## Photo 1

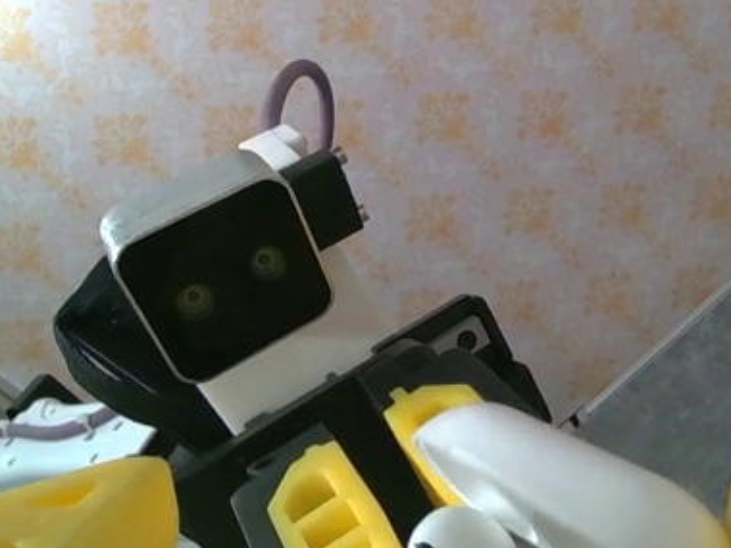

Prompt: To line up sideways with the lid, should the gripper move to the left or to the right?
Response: right

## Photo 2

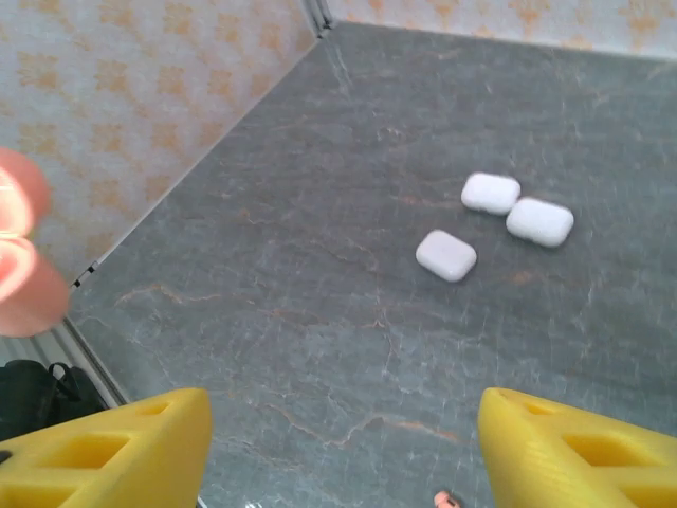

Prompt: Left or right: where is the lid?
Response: left

